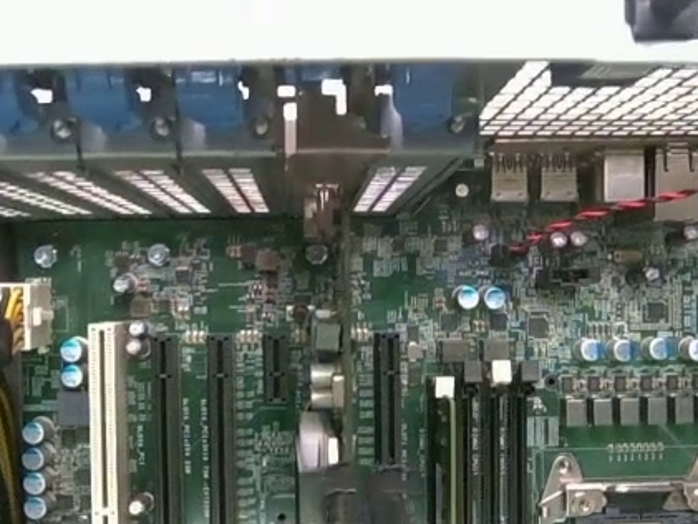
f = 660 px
Q1. Camera distance of the spot at <189, 466>?
A1. 9.4in

Q2. What's the distance to the spot at <90, 103> from the camera position?
A2. 4.9in

Q3. Tell me the distance between the camera and the spot at <433, 164>.
A3. 6.0in

Q4. Work out how far the spot at <239, 347> is from the camera's viewpoint.
A4. 9.5in

Q5. Checking: how far is the spot at <78, 85> from the spot at <433, 164>?
A5. 3.0in

Q6. Depth reading at the spot at <78, 85>?
A6. 4.8in

